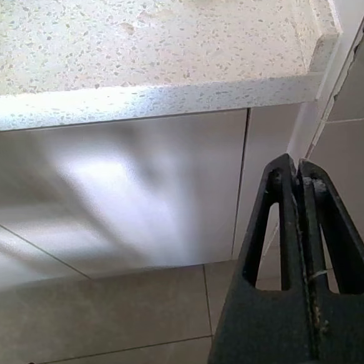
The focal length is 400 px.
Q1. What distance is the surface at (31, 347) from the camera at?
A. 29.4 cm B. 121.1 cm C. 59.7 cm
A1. B

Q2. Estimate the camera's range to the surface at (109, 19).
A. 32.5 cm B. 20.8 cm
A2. A

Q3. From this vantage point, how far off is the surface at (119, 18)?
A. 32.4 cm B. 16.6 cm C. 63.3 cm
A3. A

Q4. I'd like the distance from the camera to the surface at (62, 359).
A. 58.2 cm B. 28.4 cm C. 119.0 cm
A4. C

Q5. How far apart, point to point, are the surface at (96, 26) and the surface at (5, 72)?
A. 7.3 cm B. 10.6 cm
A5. A

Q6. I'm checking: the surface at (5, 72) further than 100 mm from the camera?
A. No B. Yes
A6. B

